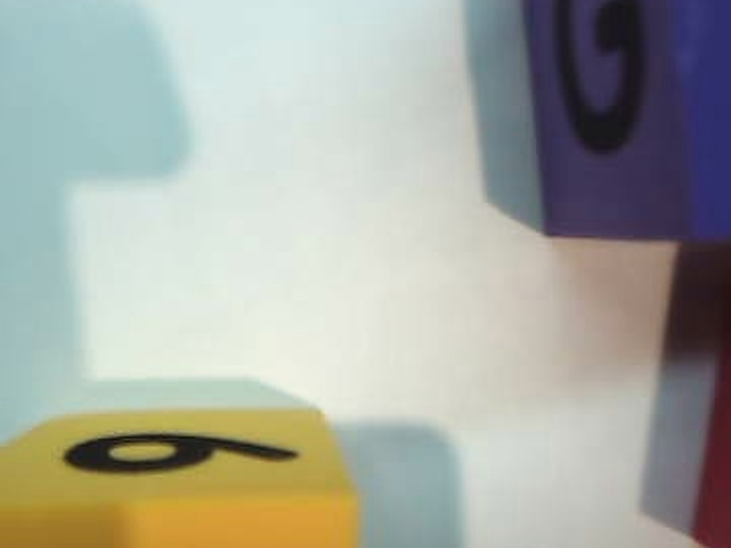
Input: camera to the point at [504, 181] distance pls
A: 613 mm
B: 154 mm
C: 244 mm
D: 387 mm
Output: B
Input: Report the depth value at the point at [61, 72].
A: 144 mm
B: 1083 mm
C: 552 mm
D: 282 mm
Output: A
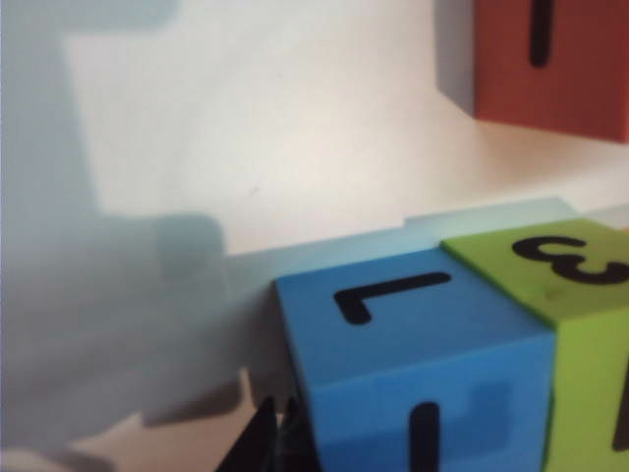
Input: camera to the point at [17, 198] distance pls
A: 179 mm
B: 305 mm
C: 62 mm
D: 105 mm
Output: D
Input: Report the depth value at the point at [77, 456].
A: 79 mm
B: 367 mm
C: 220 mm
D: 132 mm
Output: D
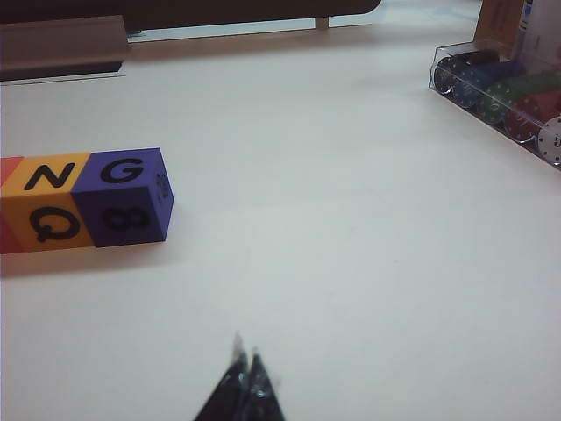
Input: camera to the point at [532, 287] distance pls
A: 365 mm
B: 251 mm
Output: B
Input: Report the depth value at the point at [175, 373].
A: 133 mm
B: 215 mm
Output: B
